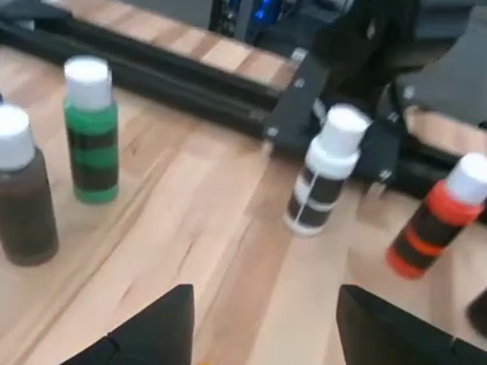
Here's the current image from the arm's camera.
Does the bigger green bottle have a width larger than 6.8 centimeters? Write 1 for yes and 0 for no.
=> 0
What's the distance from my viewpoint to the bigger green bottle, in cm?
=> 25.5 centimeters
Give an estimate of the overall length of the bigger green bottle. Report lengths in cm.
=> 10.1 centimeters
